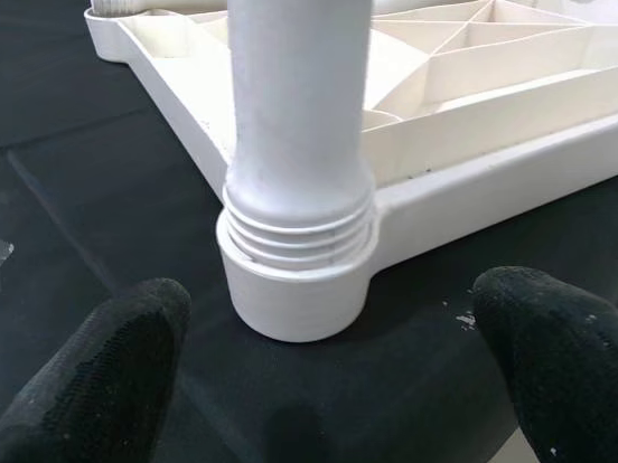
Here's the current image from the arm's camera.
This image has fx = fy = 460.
Looking at this photo, what's the depth of the point at [7, 370]?
[A] 7.6 cm [B] 3.7 cm [C] 15.6 cm
C
Say which is nearer to the lens: the point at [273, 408] or the point at [155, 317].
[A] the point at [273, 408] [B] the point at [155, 317]
B
How much distance lies between the point at [236, 199] and the point at [587, 206], point to point?
[A] 124.5 cm [B] 36.7 cm [C] 19.9 cm [D] 67.6 cm
C
Tell me: the point at [249, 426] or the point at [89, 100], which is nearer the camera?
[A] the point at [89, 100] [B] the point at [249, 426]
B
Measure the straight-line distance from the point at [89, 100] to the point at [7, 370].
[A] 8.4 cm [B] 23.4 cm [C] 14.0 cm
B
What's the depth of the point at [236, 199] in this frame?
[A] 8.4 cm [B] 13.9 cm [C] 5.0 cm [D] 23.2 cm
B
